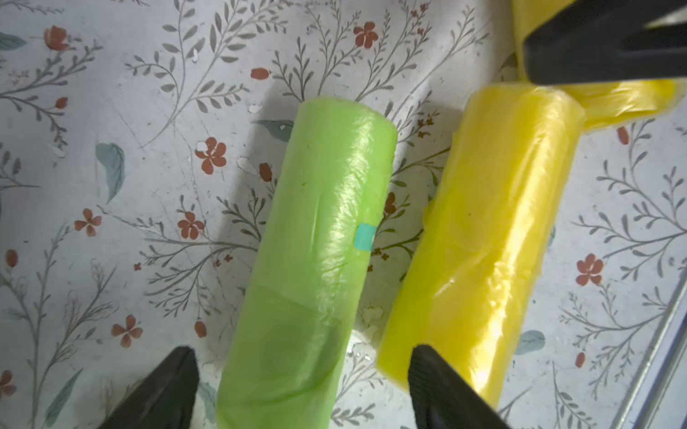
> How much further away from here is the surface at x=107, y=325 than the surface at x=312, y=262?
2.5 centimetres
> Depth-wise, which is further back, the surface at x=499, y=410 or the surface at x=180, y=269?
the surface at x=499, y=410
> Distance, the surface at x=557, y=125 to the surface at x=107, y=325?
22.4 centimetres
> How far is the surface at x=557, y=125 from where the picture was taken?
13.9 centimetres
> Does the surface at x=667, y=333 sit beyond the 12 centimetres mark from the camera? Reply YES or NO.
YES
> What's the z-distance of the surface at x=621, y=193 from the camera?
20.2 centimetres
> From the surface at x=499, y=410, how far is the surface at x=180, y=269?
19.0 centimetres
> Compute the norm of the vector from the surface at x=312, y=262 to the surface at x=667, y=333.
23.2 centimetres
